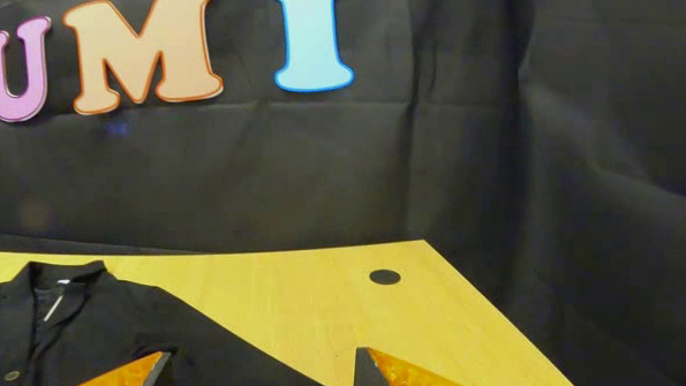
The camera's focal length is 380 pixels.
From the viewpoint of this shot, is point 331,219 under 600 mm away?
no
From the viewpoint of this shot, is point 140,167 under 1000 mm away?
yes
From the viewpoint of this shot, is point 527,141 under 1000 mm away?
yes
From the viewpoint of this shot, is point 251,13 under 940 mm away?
yes
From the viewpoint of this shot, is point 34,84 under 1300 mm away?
yes
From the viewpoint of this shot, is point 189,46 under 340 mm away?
no
